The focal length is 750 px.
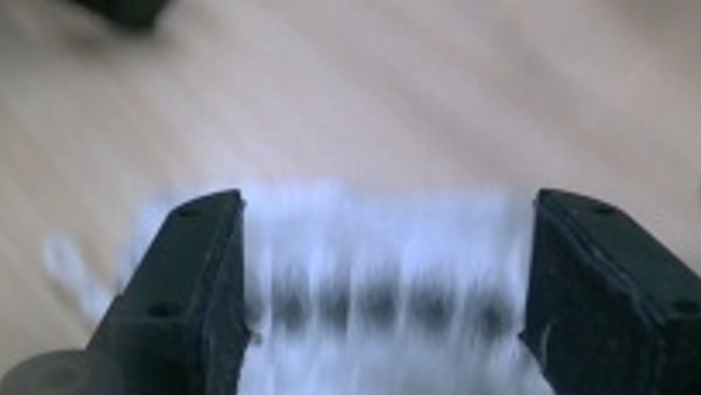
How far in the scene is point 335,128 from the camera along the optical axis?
8.44 inches

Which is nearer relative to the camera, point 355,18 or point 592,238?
point 592,238

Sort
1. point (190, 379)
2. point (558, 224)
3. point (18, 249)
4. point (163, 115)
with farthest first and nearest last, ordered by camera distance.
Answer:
point (163, 115) > point (18, 249) > point (558, 224) > point (190, 379)

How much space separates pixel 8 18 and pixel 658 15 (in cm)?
21.0

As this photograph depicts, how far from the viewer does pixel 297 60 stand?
230 millimetres

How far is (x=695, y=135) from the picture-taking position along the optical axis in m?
0.20

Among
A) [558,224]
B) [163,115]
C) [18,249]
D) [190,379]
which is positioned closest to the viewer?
[190,379]

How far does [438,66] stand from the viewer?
8.81 inches

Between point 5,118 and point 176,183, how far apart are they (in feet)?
0.21

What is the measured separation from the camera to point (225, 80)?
0.23 metres

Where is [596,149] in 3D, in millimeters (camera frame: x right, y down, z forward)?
(66, -13, 204)

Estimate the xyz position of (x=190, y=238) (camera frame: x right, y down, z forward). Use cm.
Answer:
(-1.9, 0.5, 9.0)

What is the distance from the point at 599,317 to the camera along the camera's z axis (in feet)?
0.28

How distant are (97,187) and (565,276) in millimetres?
152

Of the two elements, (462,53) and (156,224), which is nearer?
(156,224)

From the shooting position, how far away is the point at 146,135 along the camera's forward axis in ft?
0.71

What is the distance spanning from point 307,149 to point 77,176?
0.218 feet

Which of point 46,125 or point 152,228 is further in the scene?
point 46,125

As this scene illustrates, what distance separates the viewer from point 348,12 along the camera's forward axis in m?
0.24

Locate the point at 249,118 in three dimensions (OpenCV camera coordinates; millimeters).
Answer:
(-30, -23, 219)

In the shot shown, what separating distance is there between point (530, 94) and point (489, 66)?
0.60 inches

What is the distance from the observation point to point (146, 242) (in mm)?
197

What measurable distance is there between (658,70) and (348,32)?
91mm
